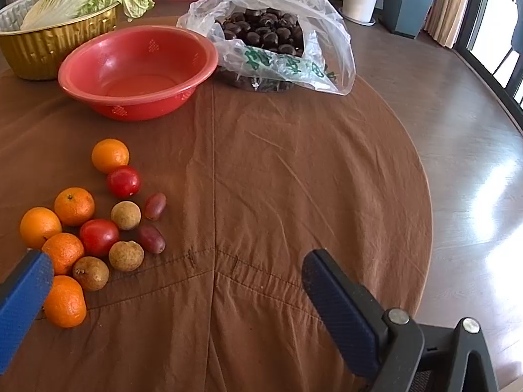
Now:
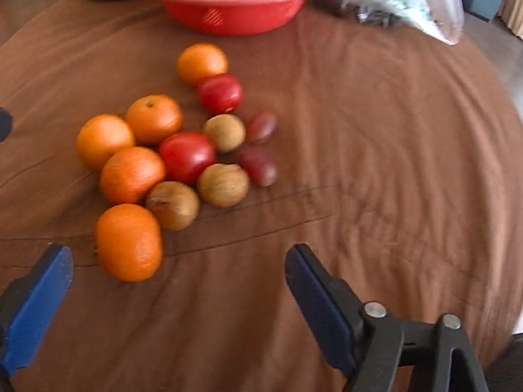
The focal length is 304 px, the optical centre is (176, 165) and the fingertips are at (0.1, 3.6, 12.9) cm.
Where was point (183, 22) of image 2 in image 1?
[96, 111]
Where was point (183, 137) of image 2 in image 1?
[95, 223]
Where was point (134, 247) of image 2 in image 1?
[67, 305]
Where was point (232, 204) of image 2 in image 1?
[133, 269]
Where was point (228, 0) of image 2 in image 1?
[129, 99]
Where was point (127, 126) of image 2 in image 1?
[55, 216]
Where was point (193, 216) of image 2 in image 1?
[105, 280]
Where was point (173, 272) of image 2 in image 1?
[98, 319]
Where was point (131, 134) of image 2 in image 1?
[59, 222]
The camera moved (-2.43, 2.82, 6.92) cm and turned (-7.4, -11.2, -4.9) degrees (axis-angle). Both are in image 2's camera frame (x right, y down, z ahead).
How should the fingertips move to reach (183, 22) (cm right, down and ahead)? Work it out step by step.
In image 1: (96, 111)
Lens distortion: too large to triangulate
Depth by eye ≈ 27.7 cm
Right of the camera ≈ 0.6 cm
Down from the camera ≈ -14.1 cm
Offset = (right, down, depth) − fingertips = (0.6, -14.1, 27.7) − (0.1, 3.6, 12.9) = (0.5, -17.7, 14.8) cm
If I closed now, would that point be between the fingertips? no
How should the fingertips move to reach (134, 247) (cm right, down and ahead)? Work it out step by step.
In image 1: (67, 305)
Lens distortion: too large to triangulate
Depth by eye ≈ 13.4 cm
Right of the camera = (x − centre x) × depth / focal length = (134 − 176) × 13.4 / 304 = -1.9 cm
Down from the camera = (y − centre y) × depth / focal length = (247 − 165) × 13.4 / 304 = 3.6 cm
Offset = (right, down, depth) − fingertips = (-1.9, 3.6, 13.4) − (0.1, 3.6, 12.9) = (-2.0, 0.0, 0.5) cm
If I closed now, would that point be between the fingertips? maybe
